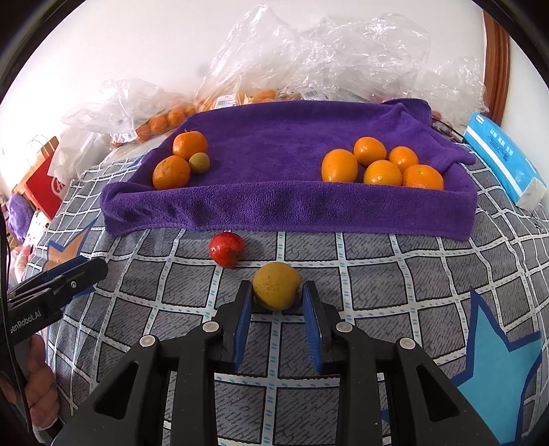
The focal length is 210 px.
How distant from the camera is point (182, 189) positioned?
0.14 m

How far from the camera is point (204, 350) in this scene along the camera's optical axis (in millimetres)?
62

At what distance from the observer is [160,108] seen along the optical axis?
0.33 metres

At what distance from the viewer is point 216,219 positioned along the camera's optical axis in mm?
154

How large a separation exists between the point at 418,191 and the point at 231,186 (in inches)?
5.14

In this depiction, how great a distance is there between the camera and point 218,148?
245mm

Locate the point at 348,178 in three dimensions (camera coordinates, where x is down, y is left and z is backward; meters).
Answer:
(-0.044, -0.056, -0.158)

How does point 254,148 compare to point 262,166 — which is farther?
point 254,148

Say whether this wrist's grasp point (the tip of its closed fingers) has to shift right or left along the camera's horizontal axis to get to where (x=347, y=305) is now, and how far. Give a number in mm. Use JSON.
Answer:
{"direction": "right", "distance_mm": 40}

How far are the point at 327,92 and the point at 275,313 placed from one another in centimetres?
31.8

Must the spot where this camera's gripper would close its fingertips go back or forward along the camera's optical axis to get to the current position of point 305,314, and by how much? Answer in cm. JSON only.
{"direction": "back", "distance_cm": 3.0}

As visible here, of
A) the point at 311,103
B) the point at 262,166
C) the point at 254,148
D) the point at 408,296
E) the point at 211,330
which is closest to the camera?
the point at 211,330

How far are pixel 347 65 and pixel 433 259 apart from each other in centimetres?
29.6

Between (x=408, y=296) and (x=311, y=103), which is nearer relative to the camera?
(x=408, y=296)

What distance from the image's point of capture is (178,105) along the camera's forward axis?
357mm

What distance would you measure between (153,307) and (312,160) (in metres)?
0.19

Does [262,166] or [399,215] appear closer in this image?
[399,215]

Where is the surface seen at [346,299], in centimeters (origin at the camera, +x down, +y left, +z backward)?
(3.9, -4.0, -11.8)

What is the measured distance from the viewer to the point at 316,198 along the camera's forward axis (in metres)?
0.14

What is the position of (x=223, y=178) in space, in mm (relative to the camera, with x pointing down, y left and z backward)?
(-55, 55, -203)

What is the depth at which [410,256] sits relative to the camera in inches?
5.07

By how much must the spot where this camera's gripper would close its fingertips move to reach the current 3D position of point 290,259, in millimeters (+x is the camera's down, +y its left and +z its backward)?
(-19, -7, -13)

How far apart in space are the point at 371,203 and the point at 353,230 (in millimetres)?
25

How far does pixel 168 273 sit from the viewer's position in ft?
0.46

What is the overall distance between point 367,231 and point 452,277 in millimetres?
77

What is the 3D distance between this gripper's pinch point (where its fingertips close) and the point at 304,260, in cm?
2.7

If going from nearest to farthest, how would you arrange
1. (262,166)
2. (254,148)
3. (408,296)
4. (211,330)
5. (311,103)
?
(211,330) → (408,296) → (262,166) → (254,148) → (311,103)
